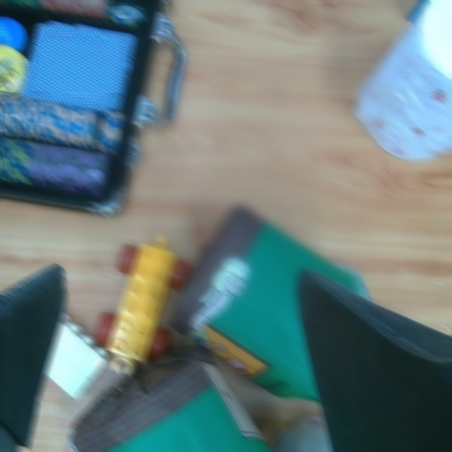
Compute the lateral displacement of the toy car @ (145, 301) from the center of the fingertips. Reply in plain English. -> Maybe 3.2cm left.
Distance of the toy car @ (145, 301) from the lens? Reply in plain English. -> Maybe 34.9cm.
